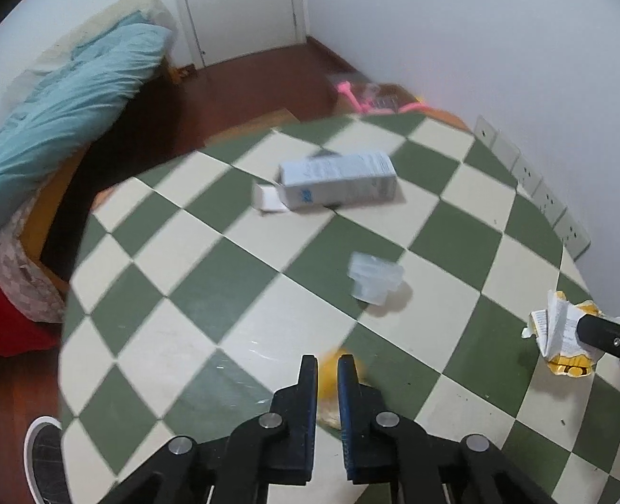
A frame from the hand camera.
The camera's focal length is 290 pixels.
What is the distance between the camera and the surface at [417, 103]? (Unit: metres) 0.799 m
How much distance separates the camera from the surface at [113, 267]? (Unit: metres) 0.273 m
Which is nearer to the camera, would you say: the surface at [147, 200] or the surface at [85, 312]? the surface at [85, 312]
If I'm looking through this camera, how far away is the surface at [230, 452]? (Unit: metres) 0.059 m
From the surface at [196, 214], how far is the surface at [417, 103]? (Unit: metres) 0.808 m
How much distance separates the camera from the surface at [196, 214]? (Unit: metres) 0.299 m
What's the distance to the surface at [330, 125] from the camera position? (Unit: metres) 0.367 m
